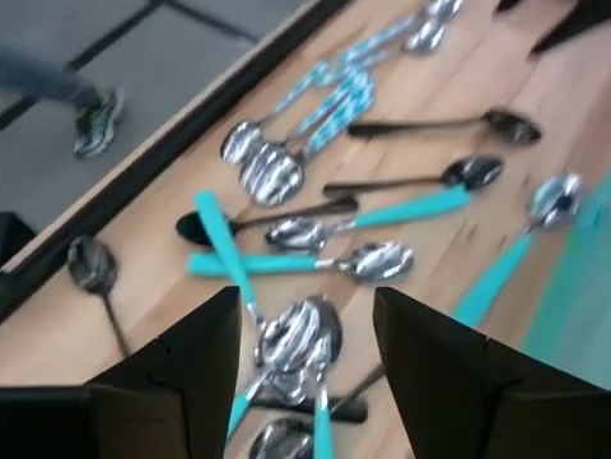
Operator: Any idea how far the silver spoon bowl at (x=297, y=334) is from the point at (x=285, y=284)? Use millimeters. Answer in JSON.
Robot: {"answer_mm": 47}
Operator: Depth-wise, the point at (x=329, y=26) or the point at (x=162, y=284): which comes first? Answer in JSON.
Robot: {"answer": "point at (x=162, y=284)"}
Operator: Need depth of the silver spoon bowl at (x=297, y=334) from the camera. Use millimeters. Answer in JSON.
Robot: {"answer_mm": 331}
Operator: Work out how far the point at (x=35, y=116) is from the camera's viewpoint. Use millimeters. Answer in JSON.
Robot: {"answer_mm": 1551}
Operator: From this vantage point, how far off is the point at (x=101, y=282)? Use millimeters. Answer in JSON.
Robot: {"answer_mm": 338}
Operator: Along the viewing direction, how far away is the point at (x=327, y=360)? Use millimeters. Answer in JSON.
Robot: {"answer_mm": 327}
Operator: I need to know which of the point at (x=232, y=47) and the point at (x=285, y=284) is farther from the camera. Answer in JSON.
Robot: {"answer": "point at (x=232, y=47)"}
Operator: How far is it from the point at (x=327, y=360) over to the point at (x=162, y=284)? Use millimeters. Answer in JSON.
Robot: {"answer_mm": 156}
